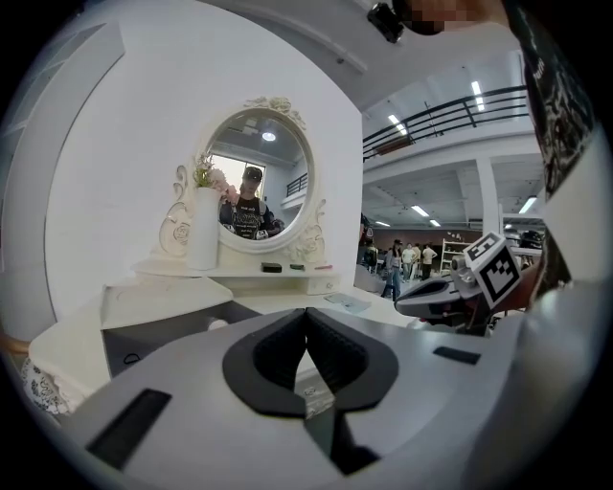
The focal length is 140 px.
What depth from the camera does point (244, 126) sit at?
0.481 m

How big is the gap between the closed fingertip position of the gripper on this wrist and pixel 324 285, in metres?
0.459

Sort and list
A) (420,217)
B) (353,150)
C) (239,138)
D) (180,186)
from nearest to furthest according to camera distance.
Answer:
(180,186) → (239,138) → (353,150) → (420,217)

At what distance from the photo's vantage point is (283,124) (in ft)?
1.866

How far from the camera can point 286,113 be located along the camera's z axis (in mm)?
521

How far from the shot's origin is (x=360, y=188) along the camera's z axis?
873mm

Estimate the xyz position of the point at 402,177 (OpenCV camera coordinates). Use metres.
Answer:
(1.965, -1.315, 2.475)

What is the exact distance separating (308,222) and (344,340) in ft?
1.917

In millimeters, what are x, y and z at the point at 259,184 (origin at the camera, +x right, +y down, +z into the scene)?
(-191, -235, 549)

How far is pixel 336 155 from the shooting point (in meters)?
0.718

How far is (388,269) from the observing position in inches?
129.24

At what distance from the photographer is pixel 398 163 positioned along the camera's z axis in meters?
2.327

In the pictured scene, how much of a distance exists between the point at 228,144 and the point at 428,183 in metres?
3.700

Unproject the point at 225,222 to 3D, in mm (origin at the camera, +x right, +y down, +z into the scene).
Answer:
(-291, -70, 480)

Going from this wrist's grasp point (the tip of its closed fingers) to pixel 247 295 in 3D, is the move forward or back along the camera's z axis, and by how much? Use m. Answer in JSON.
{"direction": "forward", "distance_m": 0.346}

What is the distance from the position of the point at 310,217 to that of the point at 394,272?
11.258ft

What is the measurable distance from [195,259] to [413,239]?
6233 mm

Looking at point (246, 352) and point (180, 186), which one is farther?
point (180, 186)

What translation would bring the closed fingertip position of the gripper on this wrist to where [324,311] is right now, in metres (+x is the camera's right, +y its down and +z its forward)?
(0.005, -0.003, -0.013)

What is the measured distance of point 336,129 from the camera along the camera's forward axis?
0.717m

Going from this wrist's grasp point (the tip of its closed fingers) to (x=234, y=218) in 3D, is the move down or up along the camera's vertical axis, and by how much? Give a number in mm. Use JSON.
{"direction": "up", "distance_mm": 140}

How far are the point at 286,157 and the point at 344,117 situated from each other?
580 mm

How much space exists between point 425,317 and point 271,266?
0.413m

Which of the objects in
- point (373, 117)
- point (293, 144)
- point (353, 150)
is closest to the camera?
point (293, 144)

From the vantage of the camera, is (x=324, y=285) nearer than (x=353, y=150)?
Yes

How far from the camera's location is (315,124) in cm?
61.8

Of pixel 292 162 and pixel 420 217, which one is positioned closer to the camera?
pixel 292 162
